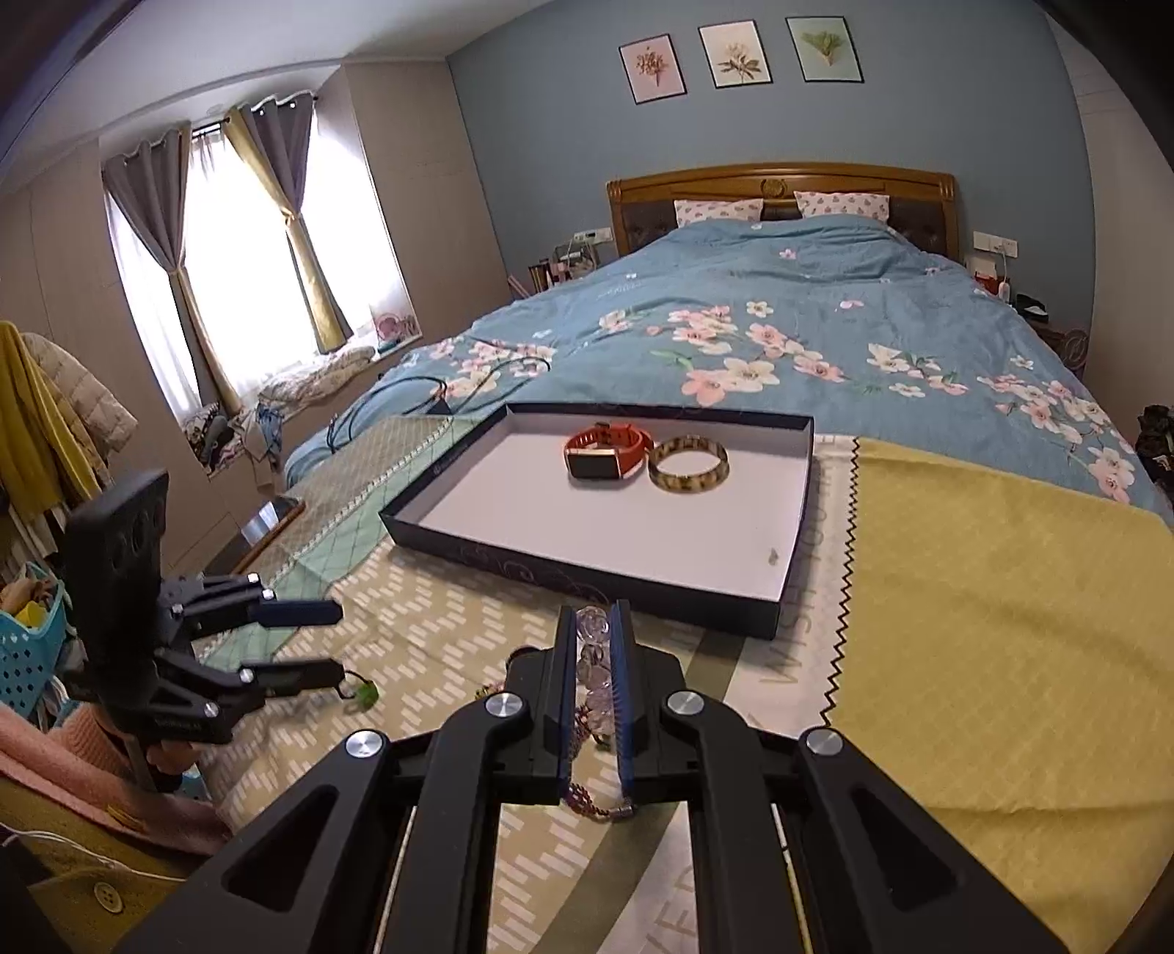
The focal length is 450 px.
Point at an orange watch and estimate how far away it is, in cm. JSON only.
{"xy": [605, 452], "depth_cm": 34.1}
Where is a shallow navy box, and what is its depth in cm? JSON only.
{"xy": [499, 505], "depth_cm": 36.1}
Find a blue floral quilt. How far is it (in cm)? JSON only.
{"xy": [829, 319], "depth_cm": 81.7}
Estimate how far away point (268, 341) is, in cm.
195.3
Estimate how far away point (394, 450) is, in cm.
50.7
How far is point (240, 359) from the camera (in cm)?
182.4
